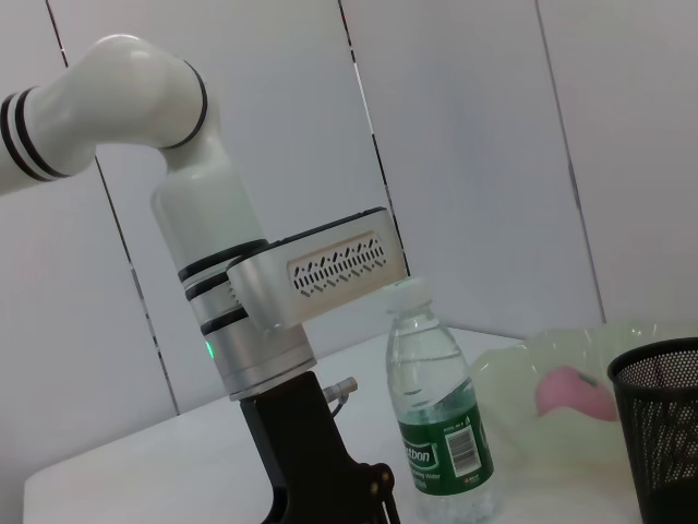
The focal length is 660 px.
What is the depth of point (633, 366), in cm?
43.3
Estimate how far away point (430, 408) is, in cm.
46.1
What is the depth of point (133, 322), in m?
0.931
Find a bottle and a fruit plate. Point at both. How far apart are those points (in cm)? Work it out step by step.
Bottle: at (430, 384), depth ≈ 46.2 cm
Fruit plate: at (563, 437), depth ≈ 49.4 cm
Gap in the image plane ≈ 11.1 cm
Depth gap = 49.4 - 46.2 = 3.2 cm
Distance = sqrt(gap in the image plane^2 + depth gap^2) = sqrt(11.1^2 + 3.2^2) = 11.6 cm
